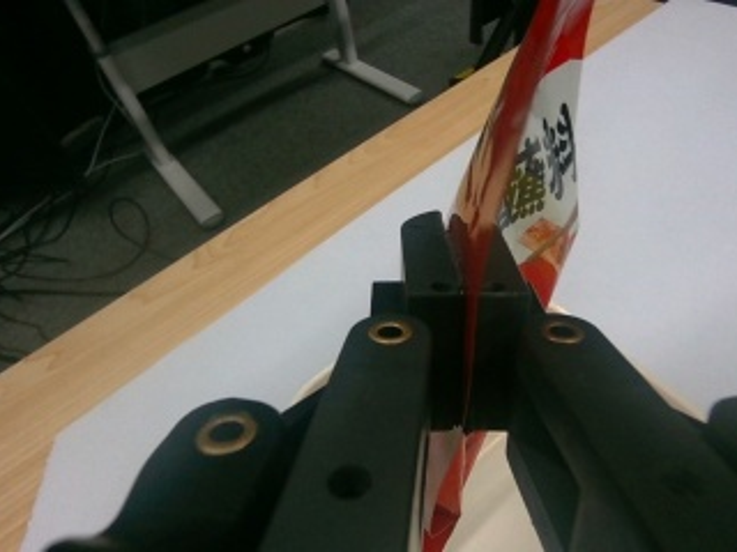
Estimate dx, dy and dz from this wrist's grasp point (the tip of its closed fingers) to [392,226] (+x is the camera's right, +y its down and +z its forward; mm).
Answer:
(5, -32, 266)

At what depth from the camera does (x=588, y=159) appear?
382 mm

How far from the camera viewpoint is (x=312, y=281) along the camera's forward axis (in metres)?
0.352

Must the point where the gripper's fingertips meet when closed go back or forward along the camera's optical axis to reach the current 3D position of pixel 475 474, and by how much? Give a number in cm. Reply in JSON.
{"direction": "forward", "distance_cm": 13.8}

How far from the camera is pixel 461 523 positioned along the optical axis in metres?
0.232

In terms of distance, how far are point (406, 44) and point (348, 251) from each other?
182.8 centimetres

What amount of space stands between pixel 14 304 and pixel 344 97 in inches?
45.58

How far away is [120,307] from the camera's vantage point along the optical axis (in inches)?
15.61

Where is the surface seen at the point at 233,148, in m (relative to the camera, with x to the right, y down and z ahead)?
(-0.433, -0.416, 1.671)

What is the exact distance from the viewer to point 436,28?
79.08 inches

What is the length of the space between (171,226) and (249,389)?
1.269 meters

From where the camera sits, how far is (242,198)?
1492 mm

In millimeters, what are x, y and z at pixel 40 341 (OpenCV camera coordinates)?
(-785, 158, 1269)

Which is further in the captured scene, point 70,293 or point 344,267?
point 70,293

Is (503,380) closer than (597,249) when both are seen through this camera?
Yes

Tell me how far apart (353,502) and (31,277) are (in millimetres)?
1641

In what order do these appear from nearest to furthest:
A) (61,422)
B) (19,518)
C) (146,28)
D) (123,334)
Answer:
(19,518), (61,422), (123,334), (146,28)

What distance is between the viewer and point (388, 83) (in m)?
1.753

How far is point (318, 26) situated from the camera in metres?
2.186

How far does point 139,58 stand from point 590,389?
1.676 metres

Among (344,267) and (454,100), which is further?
(454,100)

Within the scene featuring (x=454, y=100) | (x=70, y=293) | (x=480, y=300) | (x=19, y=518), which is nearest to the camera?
(x=480, y=300)

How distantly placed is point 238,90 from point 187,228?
2.407 feet

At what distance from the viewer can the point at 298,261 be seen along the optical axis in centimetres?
36.7

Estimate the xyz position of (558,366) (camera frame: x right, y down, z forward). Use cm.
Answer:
(2.6, 1.3, 6.7)

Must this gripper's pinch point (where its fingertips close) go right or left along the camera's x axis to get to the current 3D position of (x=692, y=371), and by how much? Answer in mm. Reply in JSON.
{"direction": "right", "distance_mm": 163}

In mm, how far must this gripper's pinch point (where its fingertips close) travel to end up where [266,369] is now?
227
